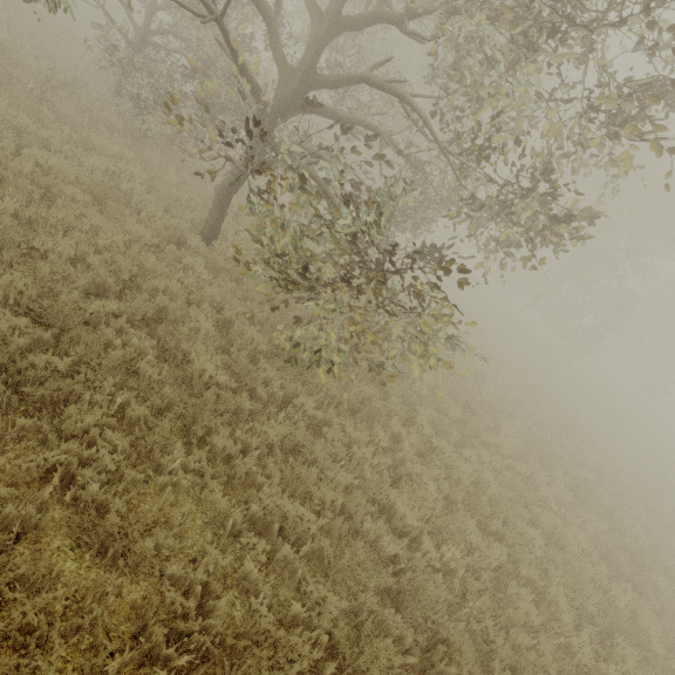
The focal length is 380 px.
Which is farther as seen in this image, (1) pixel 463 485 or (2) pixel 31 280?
(1) pixel 463 485

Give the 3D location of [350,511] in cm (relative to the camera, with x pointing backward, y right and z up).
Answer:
(-532, 20, -247)

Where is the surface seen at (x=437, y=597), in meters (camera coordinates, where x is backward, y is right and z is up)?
(-5.11, 1.37, -3.55)

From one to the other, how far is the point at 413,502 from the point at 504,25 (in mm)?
6633

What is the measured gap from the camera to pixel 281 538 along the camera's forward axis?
4658 millimetres

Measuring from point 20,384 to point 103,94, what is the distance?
13868 millimetres

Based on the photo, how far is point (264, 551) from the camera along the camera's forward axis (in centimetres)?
447

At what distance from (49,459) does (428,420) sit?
6.75 meters

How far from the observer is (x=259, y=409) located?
588 centimetres

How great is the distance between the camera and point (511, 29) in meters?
4.30

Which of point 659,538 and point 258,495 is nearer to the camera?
point 258,495

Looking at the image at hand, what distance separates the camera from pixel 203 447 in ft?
16.8

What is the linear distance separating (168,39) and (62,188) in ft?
41.1

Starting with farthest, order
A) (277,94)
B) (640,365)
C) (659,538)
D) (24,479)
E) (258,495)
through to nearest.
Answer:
(640,365) → (659,538) → (277,94) → (258,495) → (24,479)

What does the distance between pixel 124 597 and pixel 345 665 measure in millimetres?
2301

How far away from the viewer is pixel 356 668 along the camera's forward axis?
151 inches

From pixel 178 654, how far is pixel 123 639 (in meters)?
0.49

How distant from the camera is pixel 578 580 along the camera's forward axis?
21.7 ft

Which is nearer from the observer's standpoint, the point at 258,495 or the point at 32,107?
the point at 258,495

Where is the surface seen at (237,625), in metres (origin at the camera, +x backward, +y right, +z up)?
(-3.75, -0.99, -2.86)

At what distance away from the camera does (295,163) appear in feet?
22.3

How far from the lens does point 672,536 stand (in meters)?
11.2

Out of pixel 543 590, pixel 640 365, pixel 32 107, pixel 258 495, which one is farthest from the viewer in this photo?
pixel 640 365
